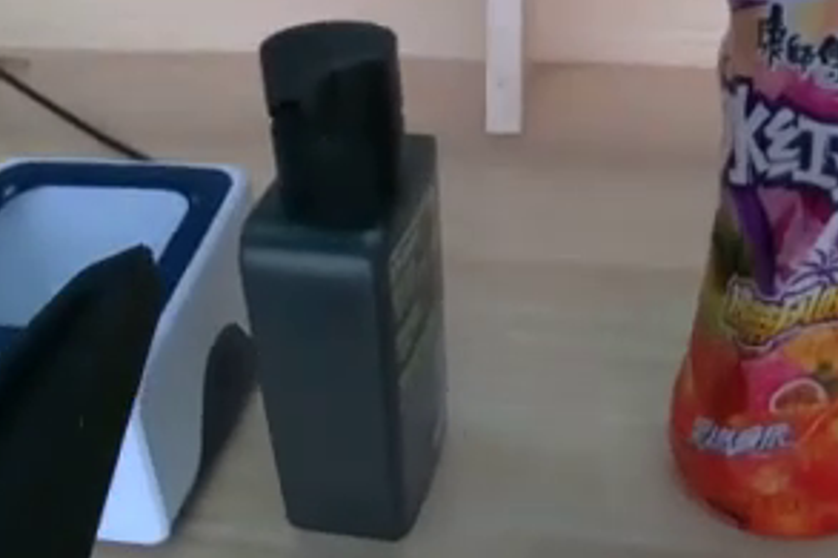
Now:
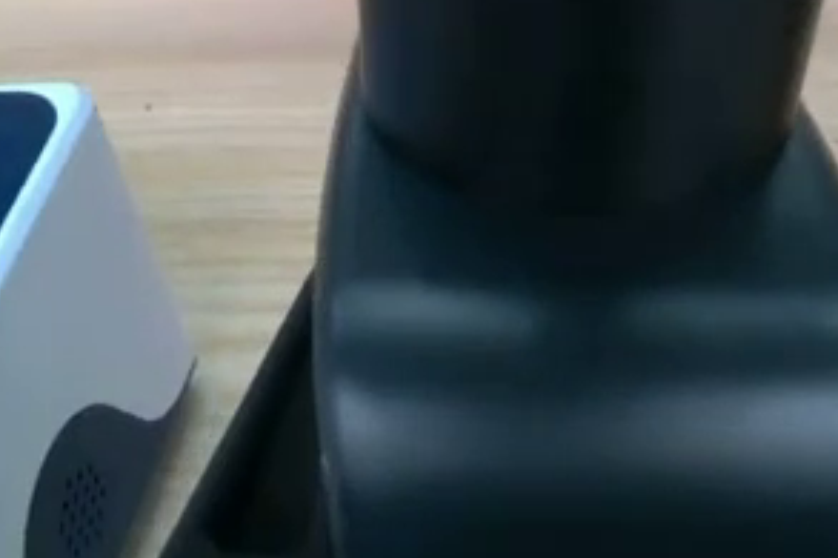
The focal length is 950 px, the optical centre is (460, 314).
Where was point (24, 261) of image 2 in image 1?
[216, 253]
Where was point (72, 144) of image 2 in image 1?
[240, 202]
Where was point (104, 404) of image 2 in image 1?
[236, 324]
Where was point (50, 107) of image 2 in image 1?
[228, 176]
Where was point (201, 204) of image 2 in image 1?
hidden
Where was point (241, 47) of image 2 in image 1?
hidden
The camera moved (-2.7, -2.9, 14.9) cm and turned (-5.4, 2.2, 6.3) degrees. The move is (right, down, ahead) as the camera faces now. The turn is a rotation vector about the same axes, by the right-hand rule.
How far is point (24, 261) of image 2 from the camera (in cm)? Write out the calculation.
Same point in image 1: (216, 253)
Lens distortion: small
With the camera's turn undone = (216, 253) rotated by (5.4, -2.2, -6.3) degrees = (164, 191)
Disparity in x = 164 − 24 = 140 px
Pixels from centre = 164 − 460 = -296 px
Depth = (focal length × move right − pixels from centre × move ahead) / disparity = (950 × (-2.7) − (-296) × 14.9) / 140 = (-2565 − (-4410.4)) / 140 = 1845.4 / 140 = 13.2 cm
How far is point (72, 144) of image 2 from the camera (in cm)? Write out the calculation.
Same point in image 1: (240, 202)
Lens distortion: small
With the camera's turn undone = (240, 202) rotated by (5.4, -2.2, -6.3) degrees = (181, 136)
Disparity in x = 181 − 72 = 109 px
Pixels from centre = 181 − 460 = -279 px
Depth = (focal length × move right − pixels from centre × move ahead) / disparity = (950 × (-2.7) − (-279) × 14.9) / 109 = (-2565 − (-4157.1)) / 109 = 1592.1 / 109 = 14.6 cm
